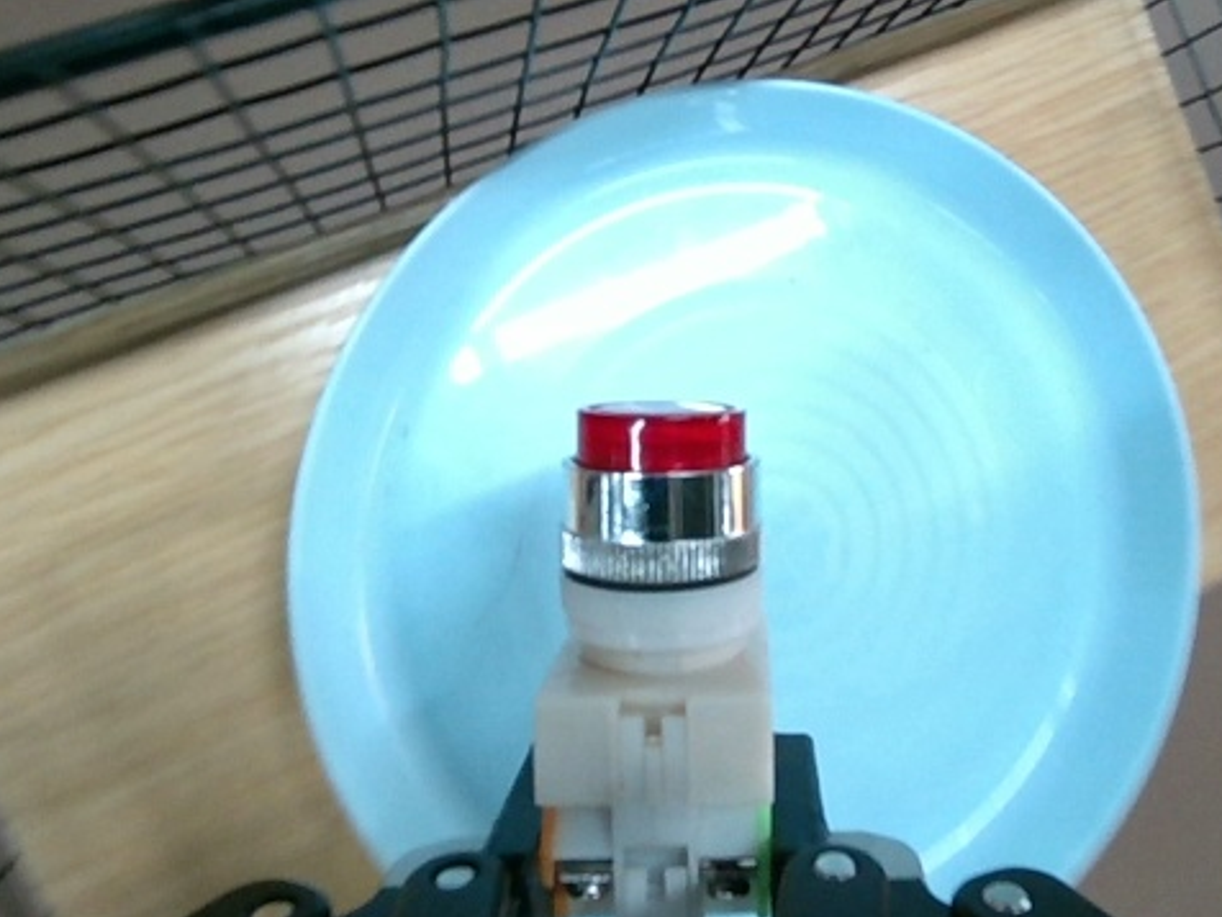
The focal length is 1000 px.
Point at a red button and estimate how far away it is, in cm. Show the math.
Location: (650, 435)
Edges: (578, 436), (745, 436)
Size in the image = 745 − 578 = 167 px
Real size ≈ 2.1 cm
Distance = focal length × real size / size in the image = 1000 × 2.1 / 167 = 12.6 cm
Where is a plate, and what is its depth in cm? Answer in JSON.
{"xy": [809, 255], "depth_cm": 20.5}
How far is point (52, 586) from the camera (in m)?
0.18
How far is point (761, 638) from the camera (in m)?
0.13
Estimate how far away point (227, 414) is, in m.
0.19
